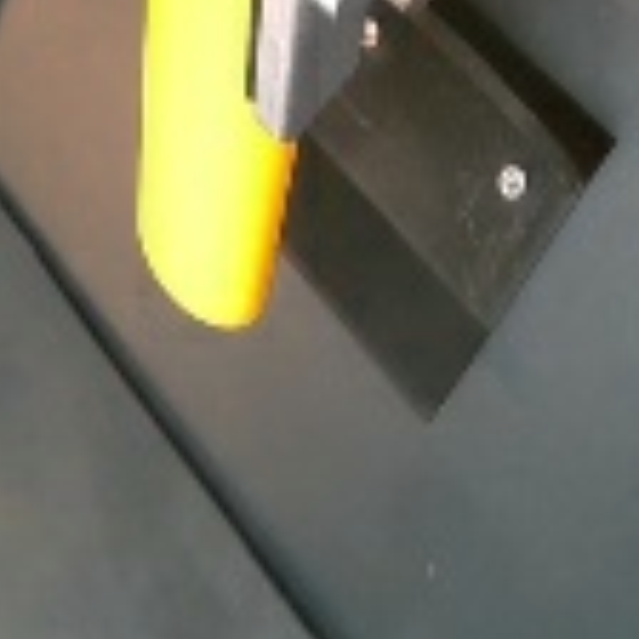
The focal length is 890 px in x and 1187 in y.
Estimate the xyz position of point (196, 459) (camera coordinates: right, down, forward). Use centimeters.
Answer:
(-6.6, 5.5, 47.8)

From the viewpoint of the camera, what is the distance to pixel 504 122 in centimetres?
37.2

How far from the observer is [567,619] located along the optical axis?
413 mm

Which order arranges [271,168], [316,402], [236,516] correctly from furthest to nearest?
1. [236,516]
2. [316,402]
3. [271,168]

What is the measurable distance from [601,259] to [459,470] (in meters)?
0.095

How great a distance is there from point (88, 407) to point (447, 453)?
0.607 ft

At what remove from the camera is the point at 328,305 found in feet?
1.277

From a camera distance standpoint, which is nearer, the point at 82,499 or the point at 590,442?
the point at 590,442

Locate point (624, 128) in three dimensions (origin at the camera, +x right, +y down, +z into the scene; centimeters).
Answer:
(11.6, -5.7, 36.3)

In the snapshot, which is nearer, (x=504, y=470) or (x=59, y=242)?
(x=504, y=470)

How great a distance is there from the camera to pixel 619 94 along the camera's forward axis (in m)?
0.361

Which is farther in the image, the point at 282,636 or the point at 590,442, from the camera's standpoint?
the point at 282,636

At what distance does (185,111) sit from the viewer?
155mm

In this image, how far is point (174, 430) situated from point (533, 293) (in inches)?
7.71

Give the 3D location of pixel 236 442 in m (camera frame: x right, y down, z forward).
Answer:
(-0.043, 0.046, 0.465)

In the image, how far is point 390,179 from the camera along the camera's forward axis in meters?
0.397

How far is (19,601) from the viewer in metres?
0.443

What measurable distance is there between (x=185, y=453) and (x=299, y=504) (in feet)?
0.217

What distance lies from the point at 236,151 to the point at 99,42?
323 millimetres

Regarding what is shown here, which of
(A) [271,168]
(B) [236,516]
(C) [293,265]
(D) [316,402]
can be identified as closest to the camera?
(A) [271,168]

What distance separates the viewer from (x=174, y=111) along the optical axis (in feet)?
0.515

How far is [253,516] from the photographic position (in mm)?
470

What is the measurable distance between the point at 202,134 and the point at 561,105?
8.97 inches
